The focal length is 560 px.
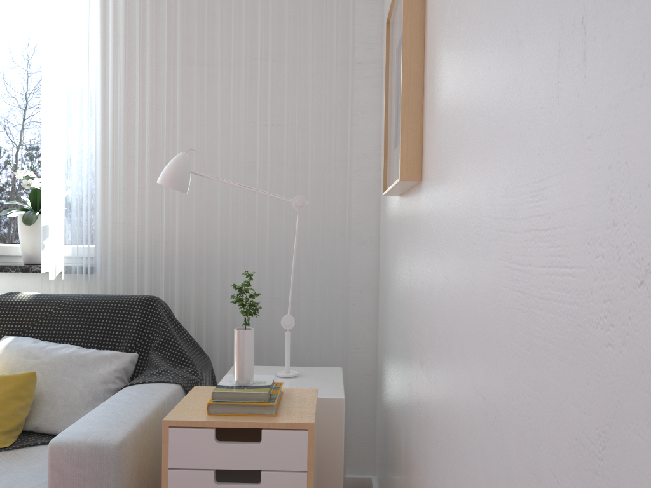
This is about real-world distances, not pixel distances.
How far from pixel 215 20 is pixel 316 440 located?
169cm

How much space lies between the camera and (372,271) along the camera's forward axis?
2382 mm

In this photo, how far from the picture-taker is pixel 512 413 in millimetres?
609

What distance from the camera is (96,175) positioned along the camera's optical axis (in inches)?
90.9

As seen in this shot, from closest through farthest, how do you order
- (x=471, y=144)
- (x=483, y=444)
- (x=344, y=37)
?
(x=483, y=444), (x=471, y=144), (x=344, y=37)

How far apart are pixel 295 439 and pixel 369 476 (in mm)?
1251

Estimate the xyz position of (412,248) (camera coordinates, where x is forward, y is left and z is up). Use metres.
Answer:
(1.39, -0.22, 0.01)

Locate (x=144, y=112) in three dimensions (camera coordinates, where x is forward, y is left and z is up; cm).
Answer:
(229, 74, 57)

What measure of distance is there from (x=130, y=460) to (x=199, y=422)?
0.21 metres

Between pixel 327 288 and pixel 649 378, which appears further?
pixel 327 288

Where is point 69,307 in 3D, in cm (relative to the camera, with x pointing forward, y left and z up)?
(205, 93, -20)

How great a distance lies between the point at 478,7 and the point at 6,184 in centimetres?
253

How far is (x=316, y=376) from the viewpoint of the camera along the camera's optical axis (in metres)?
1.91

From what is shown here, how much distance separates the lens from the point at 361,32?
236 cm

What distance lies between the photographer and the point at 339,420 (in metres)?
1.65

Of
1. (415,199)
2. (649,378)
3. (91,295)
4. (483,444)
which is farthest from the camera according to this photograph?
(91,295)

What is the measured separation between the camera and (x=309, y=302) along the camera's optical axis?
91.8 inches

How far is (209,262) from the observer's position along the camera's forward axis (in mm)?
2305

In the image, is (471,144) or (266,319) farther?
(266,319)

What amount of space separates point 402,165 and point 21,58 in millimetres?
2222

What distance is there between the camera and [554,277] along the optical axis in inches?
19.8

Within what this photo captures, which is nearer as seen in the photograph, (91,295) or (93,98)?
(91,295)

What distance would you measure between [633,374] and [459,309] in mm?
500
